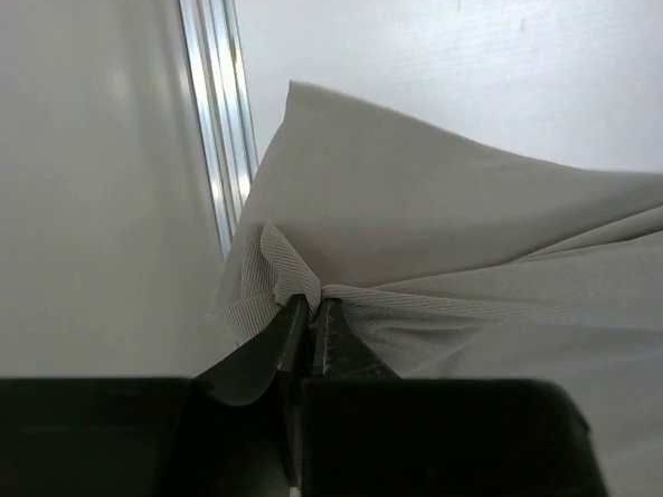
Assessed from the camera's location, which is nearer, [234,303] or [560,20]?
[234,303]

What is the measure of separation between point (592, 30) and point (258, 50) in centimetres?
21.5

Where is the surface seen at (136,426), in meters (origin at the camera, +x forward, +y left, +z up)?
(0.032, 0.014, -0.013)

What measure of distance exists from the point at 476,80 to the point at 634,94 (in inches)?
3.74

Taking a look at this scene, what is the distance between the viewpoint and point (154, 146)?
31.6cm

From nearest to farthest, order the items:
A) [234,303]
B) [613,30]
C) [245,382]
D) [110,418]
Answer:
[110,418], [245,382], [234,303], [613,30]

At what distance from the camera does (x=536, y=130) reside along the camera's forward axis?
28.7 cm

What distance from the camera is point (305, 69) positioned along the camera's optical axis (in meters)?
0.31

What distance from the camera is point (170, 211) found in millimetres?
331

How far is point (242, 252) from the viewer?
185 millimetres

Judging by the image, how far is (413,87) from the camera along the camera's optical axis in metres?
0.30

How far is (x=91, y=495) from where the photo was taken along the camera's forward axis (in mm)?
29

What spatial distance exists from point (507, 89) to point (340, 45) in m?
0.11

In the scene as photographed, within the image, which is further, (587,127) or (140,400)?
(587,127)

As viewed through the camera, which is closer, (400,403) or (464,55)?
(400,403)

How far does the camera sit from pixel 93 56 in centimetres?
27.5

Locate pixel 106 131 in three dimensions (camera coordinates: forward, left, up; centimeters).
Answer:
(28.7, 14.7, 7.7)

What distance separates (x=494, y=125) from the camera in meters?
0.29

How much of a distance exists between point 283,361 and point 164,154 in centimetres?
27.7

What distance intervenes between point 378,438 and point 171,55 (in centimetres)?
35.6

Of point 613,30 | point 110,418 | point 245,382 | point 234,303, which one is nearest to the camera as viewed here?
point 110,418

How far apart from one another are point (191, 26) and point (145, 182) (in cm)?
12.2

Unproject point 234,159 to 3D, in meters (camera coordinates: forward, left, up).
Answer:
(0.344, 0.076, 0.070)
